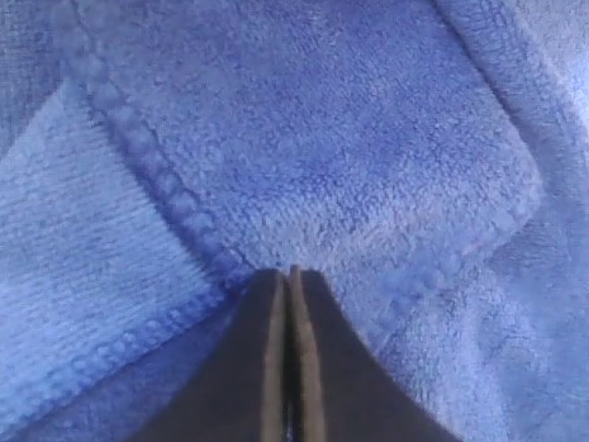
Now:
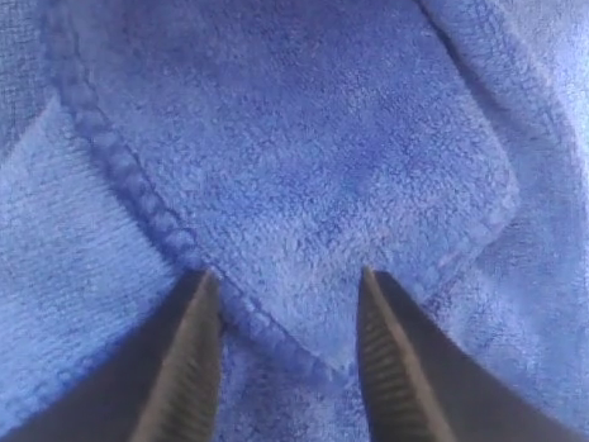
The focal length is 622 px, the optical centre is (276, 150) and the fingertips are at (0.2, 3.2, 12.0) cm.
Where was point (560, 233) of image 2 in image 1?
[574, 236]
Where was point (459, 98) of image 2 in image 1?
[478, 90]
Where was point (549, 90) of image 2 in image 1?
[561, 88]
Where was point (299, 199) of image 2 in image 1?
[322, 180]
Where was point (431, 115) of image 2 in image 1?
[452, 106]
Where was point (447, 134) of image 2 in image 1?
[471, 124]
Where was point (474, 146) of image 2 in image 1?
[498, 135]
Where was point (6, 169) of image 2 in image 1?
[22, 141]
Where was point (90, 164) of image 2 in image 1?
[109, 139]
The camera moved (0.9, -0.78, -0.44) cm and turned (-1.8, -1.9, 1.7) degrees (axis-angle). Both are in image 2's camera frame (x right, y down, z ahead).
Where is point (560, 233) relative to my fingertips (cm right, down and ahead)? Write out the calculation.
Same point in image 1: (574, 236)
Lens distortion: small
Corrected for the turn = (574, 236) rotated by (1.8, 1.9, -1.7) degrees = (601, 208)
Shift in x = 601 - 560 = 41 px
Pixels from centre = 601 - 276 = 325 px
Depth = (focal length * move right - pixels from centre * move ahead) / shift = (622 * 0.9 - 325 * (-0.44)) / 41 = (559.8 - (-143)) / 41 = 702.8 / 41 = 17.1 cm
Right of the camera = (x - centre x) * depth / focal length = (560 - 276) * 17.1 / 622 = 7.8 cm
Down from the camera = (y - centre y) * depth / focal length = (233 - 150) * 17.1 / 622 = 2.3 cm
Offset = (right, down, depth) - fingertips = (7.8, 2.3, 17.1) - (0.2, 3.2, 12.0) = (7.6, -0.9, 5.1) cm
Between the fingers? no
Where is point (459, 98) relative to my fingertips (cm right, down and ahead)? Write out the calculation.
Same point in image 1: (478, 90)
Lens distortion: small
Corrected for the turn = (478, 90) rotated by (1.8, 1.9, -1.7) degrees = (500, 63)
Shift in x = 500 - 459 = 41 px
Pixels from centre = 500 - 276 = 224 px
Depth = (focal length * move right - pixels from centre * move ahead) / shift = (622 * 0.9 - 224 * (-0.44)) / 41 = (559.8 - (-98.56)) / 41 = 658.36 / 41 = 16.1 cm
Right of the camera = (x - centre x) * depth / focal length = (459 - 276) * 16.1 / 622 = 4.7 cm
Down from the camera = (y - centre y) * depth / focal length = (98 - 150) * 16.1 / 622 = -1.3 cm
Offset = (right, down, depth) - fingertips = (4.7, -1.3, 16.1) - (0.2, 3.2, 12.0) = (4.5, -4.5, 4.1) cm
Between the fingers? no
